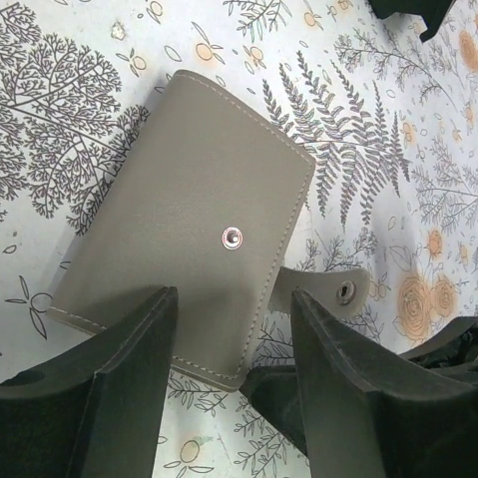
Does the ray from the fingers go within 4.6 centimetres of the grey card holder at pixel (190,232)? Yes or no?
Yes
Along the direction of approach, how far does the grey card holder lie ahead of the tips? Answer in cm. Round it. Don't use digits.
Two centimetres
